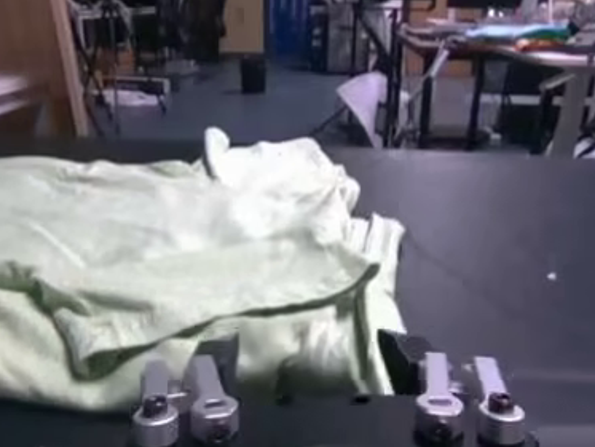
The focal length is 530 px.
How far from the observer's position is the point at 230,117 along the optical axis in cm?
423.4

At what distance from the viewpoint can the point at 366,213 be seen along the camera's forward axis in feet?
1.47

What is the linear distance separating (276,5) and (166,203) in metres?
7.26

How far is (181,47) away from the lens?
20.925ft

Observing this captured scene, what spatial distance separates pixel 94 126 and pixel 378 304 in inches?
148.95

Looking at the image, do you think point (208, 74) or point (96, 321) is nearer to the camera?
point (96, 321)

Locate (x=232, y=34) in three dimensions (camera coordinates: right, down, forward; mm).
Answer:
(-897, -2578, 7133)

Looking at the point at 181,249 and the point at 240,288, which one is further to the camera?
the point at 181,249

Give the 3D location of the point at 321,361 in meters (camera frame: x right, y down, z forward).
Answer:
(0.011, 0.067, 0.256)

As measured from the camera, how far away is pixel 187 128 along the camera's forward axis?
3920 millimetres

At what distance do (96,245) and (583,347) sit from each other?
31.3 cm

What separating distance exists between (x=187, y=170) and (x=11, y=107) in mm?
822

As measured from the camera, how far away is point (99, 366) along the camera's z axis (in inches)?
10.28

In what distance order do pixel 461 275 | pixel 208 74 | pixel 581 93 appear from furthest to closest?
pixel 208 74 → pixel 581 93 → pixel 461 275

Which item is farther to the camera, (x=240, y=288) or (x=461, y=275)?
(x=461, y=275)

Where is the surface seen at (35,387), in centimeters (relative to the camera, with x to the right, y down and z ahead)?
(-12.0, 7.5, 23.6)

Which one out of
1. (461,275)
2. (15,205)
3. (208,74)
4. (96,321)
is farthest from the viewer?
(208,74)

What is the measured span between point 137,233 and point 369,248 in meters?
0.17

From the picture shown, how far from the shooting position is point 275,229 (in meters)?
0.40

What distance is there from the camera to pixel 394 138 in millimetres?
2280

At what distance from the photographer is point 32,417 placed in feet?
0.76

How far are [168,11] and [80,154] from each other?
20.486ft

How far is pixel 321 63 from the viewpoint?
6230 millimetres
